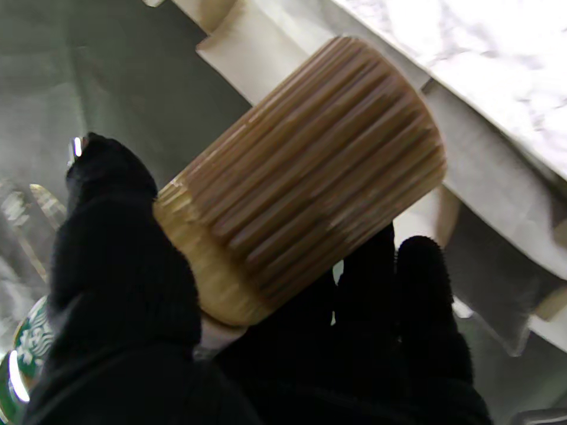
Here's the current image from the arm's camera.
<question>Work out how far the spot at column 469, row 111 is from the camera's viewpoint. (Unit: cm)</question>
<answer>56.2</answer>
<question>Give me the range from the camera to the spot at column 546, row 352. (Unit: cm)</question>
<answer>57.7</answer>
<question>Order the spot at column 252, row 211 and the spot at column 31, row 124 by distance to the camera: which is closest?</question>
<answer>spot at column 252, row 211</answer>
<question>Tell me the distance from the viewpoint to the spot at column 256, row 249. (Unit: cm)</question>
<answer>9.3</answer>
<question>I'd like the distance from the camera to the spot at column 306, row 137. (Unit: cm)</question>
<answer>8.8</answer>
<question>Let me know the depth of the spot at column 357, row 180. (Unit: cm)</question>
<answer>8.8</answer>
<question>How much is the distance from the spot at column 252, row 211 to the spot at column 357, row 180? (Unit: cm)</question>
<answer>3.0</answer>
